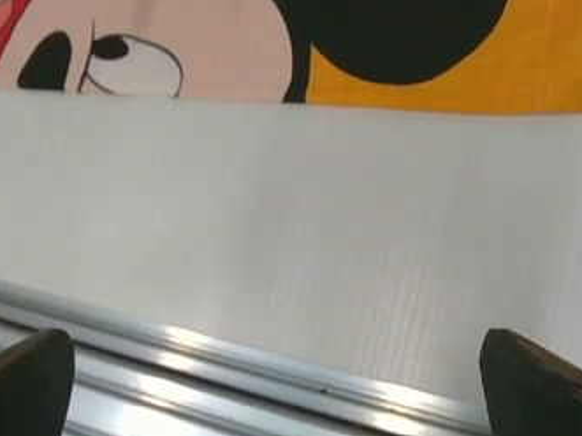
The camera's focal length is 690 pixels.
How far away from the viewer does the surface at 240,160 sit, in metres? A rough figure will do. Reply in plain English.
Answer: Measured from the camera, the surface at 240,160 is 0.40 metres away.
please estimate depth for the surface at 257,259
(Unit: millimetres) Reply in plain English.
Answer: The surface at 257,259 appears at a camera distance of 382 millimetres.
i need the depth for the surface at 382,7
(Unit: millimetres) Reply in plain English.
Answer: The range from the camera to the surface at 382,7 is 381 millimetres.
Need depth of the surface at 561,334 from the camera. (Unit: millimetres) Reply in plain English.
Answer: In this image, the depth of the surface at 561,334 is roughly 319 millimetres.
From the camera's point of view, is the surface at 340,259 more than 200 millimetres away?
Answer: yes
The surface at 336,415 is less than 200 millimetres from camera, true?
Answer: no
